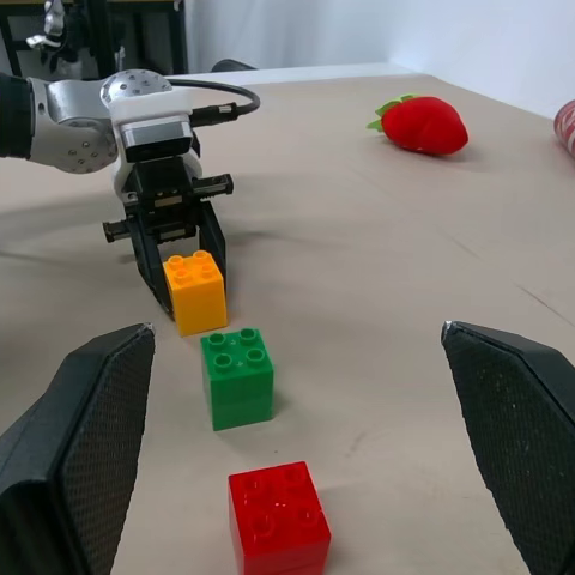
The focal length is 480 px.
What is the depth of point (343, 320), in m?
0.315
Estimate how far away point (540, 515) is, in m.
0.070
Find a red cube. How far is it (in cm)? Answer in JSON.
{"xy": [279, 518], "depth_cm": 16.6}
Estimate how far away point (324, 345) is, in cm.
29.4
